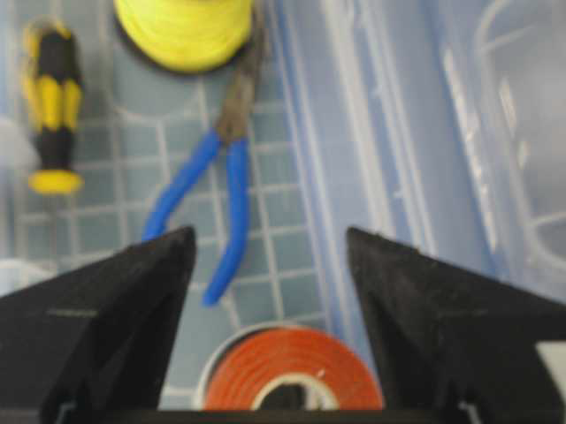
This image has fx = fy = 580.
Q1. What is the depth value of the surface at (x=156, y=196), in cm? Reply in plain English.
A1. The surface at (x=156, y=196) sits 32.2 cm from the camera.

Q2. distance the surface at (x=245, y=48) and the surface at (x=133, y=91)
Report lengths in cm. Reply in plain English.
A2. The direct distance between the surface at (x=245, y=48) and the surface at (x=133, y=91) works out to 7.1 cm.

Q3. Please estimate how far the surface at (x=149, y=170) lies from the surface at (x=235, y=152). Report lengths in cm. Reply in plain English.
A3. The straight-line distance between the surface at (x=149, y=170) and the surface at (x=235, y=152) is 5.0 cm.

